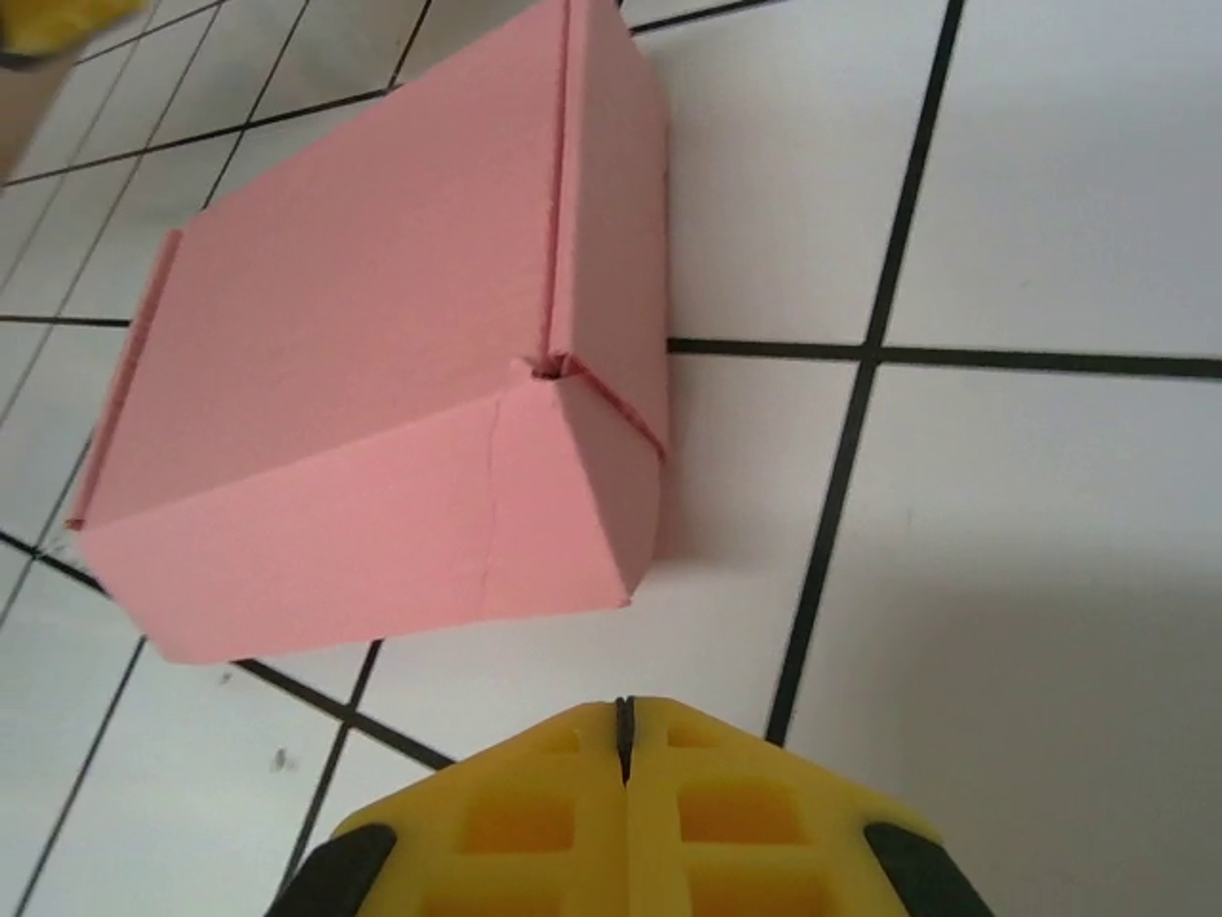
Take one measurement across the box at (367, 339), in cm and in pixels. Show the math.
True size: about 13.0 cm
Opposite edges: (364, 112), (371, 639)
Apparent size = sqrt((371 - 364)^2 + (639 - 112)^2) = 527 px
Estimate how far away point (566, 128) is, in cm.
14.3
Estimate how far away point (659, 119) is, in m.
0.19
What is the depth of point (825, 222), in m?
0.16
